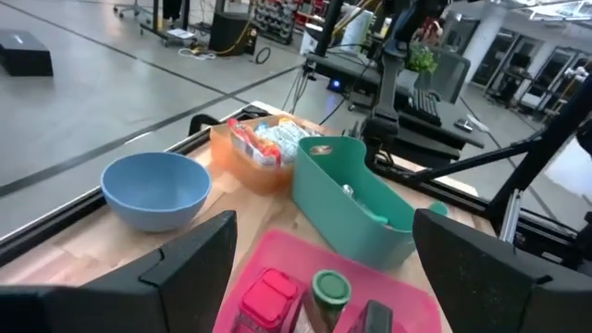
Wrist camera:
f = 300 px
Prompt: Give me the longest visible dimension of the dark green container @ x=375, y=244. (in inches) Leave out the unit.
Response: 11.4

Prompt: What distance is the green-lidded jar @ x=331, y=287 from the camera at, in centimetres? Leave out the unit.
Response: 31.8

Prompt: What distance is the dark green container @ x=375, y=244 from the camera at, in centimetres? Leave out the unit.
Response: 44.8

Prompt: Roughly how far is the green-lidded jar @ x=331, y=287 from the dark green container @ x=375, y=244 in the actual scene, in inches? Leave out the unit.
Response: 6.0

